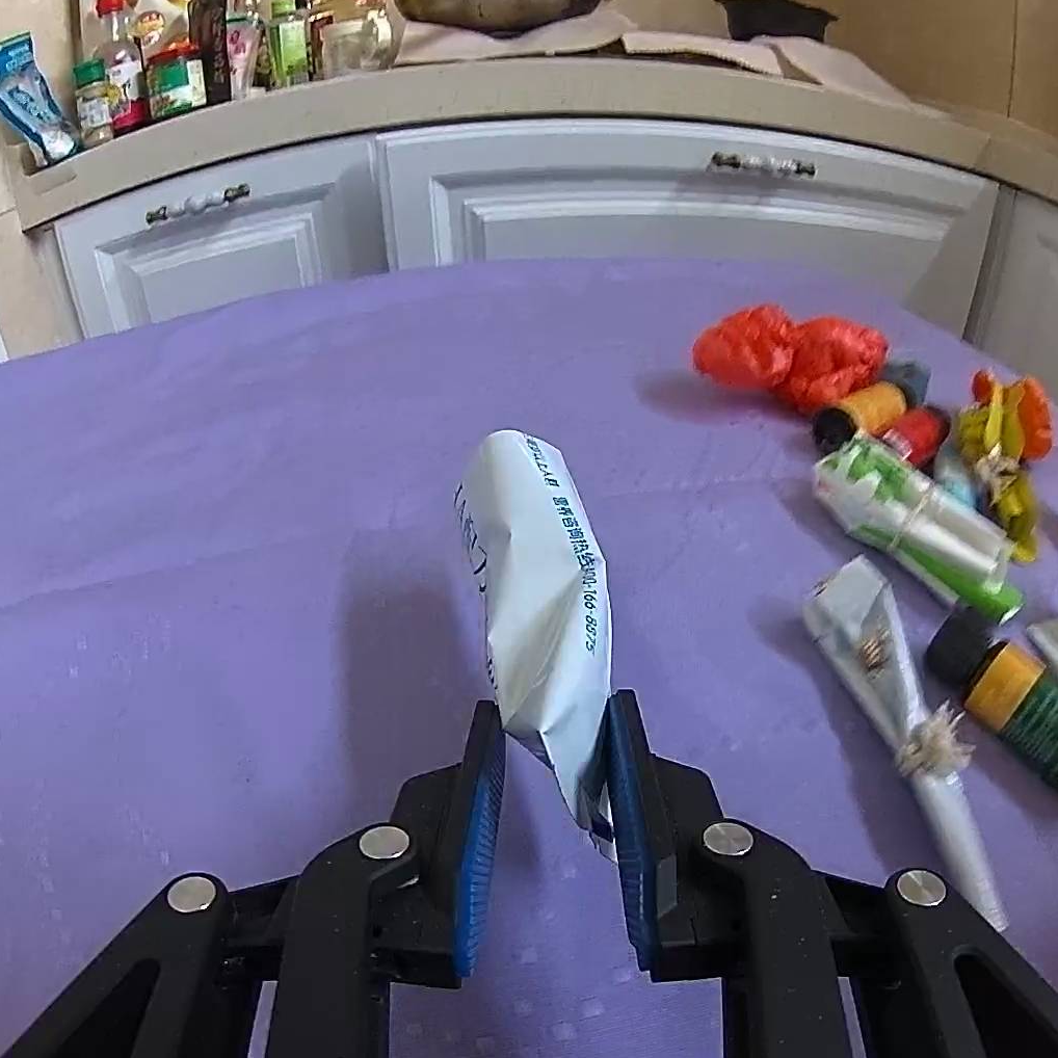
**Suppose the bottle at (1009, 691) is rotated so it points at the white wrapper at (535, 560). Does it then point left or right in the camera's view?**
Left

**If the white wrapper were exchanged with the bottle at (1009, 691), would the white wrapper have to travel rightward in the camera's view?**
Yes

